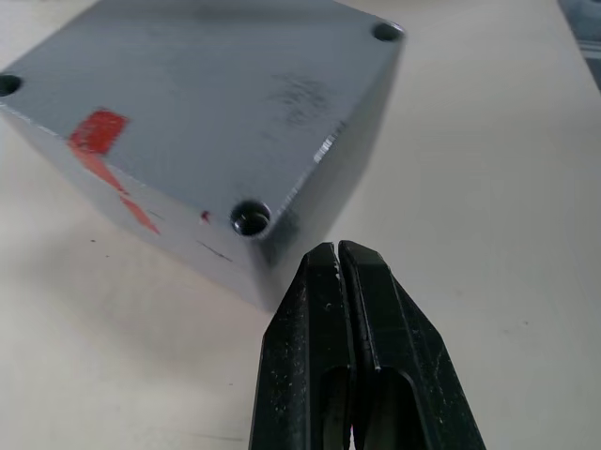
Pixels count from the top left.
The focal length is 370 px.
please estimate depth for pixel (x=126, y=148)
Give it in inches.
3.0
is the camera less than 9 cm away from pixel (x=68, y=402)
No
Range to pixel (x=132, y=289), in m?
0.126
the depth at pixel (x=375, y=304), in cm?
6.8
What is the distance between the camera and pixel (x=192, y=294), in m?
0.125
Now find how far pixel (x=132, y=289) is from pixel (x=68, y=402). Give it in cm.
3.8
